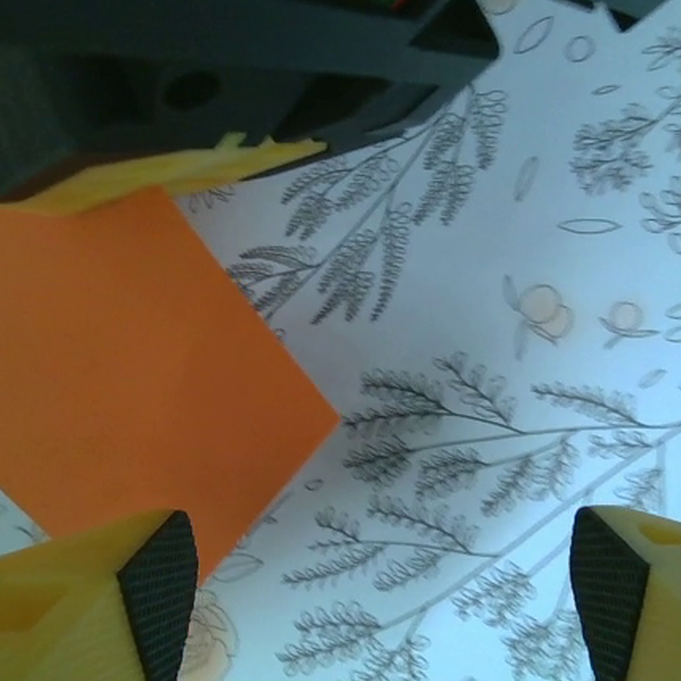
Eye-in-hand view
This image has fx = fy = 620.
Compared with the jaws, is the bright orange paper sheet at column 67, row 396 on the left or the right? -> Left, judging by the image.
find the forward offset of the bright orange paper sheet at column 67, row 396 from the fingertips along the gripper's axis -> About 0.044 m along the axis.
